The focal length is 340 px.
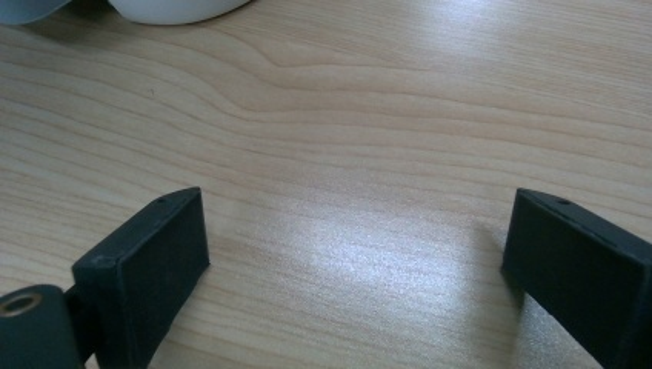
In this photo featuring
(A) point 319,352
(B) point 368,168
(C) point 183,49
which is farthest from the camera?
(C) point 183,49

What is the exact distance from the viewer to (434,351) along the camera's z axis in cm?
8.7

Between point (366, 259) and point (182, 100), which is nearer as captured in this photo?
point (366, 259)

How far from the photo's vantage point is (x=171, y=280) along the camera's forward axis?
0.070 m

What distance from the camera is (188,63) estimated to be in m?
0.135

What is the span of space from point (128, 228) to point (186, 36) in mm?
108

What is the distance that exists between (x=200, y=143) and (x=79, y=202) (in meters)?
0.042

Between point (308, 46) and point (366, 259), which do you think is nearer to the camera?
point (366, 259)

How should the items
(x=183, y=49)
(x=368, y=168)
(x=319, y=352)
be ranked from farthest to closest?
(x=183, y=49) > (x=368, y=168) > (x=319, y=352)

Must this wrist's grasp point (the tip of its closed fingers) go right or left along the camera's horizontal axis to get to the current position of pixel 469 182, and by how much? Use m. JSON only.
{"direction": "right", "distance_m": 0.039}

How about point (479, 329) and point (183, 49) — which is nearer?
point (479, 329)

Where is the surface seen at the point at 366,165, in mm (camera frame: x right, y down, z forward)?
(14, -6, 113)

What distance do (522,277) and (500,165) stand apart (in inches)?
1.75

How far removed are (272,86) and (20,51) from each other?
0.357 ft

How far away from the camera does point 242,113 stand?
123mm

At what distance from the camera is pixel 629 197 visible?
0.351 ft

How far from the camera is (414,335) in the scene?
3.50 inches

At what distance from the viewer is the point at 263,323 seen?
0.297ft

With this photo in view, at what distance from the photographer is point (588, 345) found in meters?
0.064

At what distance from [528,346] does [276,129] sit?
0.328ft

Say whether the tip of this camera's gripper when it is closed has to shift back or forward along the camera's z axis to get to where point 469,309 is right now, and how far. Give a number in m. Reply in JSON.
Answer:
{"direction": "back", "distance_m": 0.021}

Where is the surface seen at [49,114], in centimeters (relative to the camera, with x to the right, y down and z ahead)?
(-10.3, -2.6, 12.4)

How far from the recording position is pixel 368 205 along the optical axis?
0.348ft

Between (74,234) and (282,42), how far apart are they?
0.338ft

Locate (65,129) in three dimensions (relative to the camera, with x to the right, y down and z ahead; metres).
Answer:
(-0.094, -0.020, 0.121)

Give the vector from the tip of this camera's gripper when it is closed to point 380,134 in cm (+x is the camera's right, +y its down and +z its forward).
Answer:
(1.1, -2.4, 0.6)

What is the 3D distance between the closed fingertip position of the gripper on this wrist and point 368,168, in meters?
0.013
